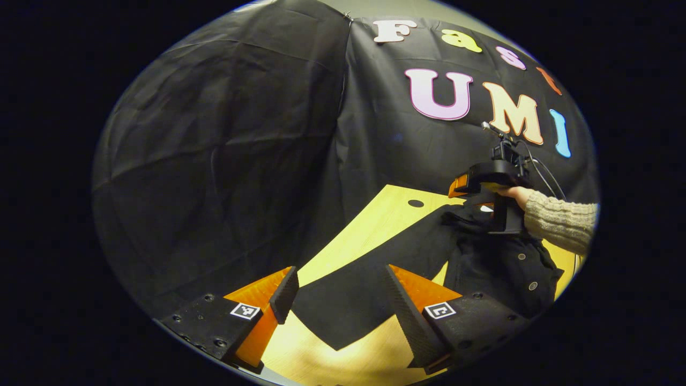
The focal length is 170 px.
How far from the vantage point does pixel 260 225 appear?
1.551ft

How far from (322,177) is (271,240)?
1.218ft

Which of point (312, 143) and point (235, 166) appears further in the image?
point (312, 143)

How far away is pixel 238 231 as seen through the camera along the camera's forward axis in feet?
1.324

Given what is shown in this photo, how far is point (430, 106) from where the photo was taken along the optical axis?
1.882 ft

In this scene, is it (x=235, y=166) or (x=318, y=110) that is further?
(x=318, y=110)

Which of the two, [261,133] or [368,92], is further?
[368,92]

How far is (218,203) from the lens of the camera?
338 mm

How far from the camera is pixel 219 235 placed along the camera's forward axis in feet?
1.144

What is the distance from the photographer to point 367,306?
0.185 metres

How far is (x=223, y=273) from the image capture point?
35.9 centimetres

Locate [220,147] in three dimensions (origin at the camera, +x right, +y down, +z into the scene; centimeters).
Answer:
(-29.0, -12.7, 30.7)

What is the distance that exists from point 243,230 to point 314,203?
1.150 ft

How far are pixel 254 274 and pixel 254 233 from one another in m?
0.181

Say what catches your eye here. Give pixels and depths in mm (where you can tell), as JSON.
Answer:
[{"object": "garment", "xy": [483, 262]}, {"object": "pale yellow wood-grain worktop", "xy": [375, 220], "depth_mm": 386}, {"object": "ribbed knit cuff", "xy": [560, 220]}]

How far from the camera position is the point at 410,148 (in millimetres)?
690

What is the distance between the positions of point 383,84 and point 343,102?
0.716 ft

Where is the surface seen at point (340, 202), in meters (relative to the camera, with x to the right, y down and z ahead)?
(-0.019, 0.047, 0.916)
